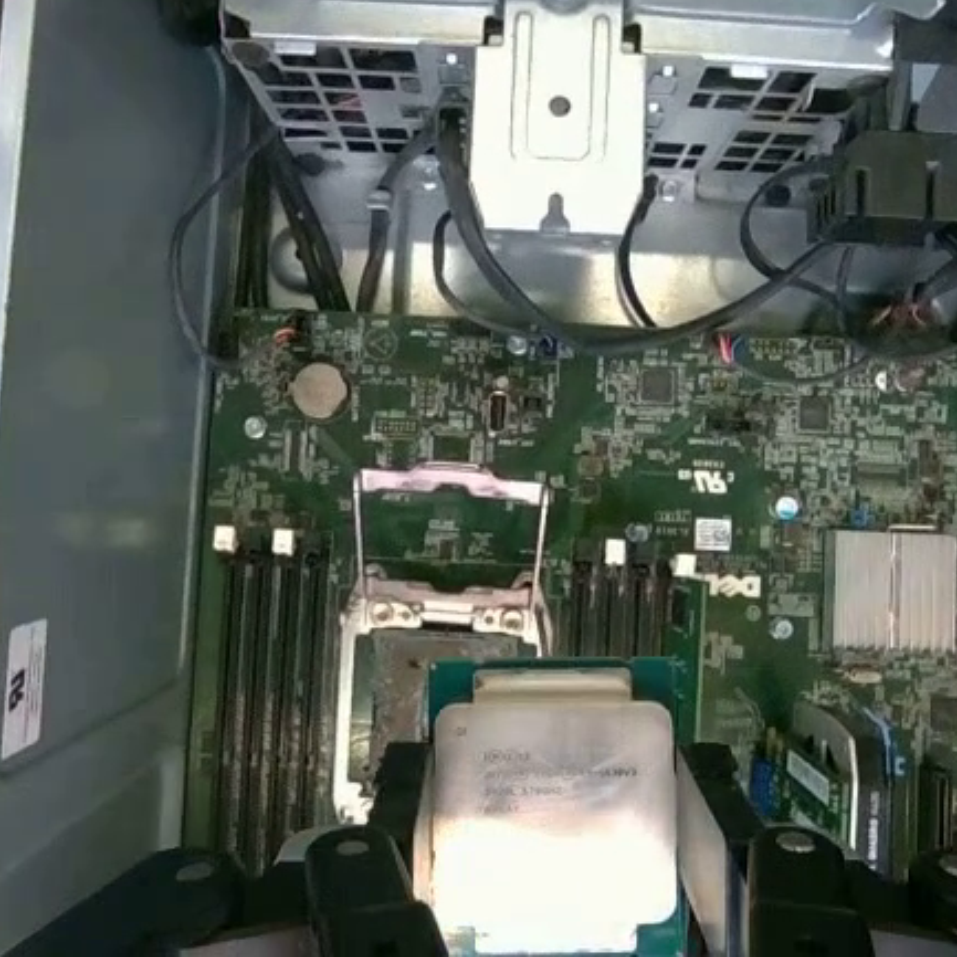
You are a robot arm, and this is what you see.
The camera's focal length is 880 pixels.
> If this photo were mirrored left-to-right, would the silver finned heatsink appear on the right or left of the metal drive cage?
Left
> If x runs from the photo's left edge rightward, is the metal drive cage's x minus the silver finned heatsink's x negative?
Yes
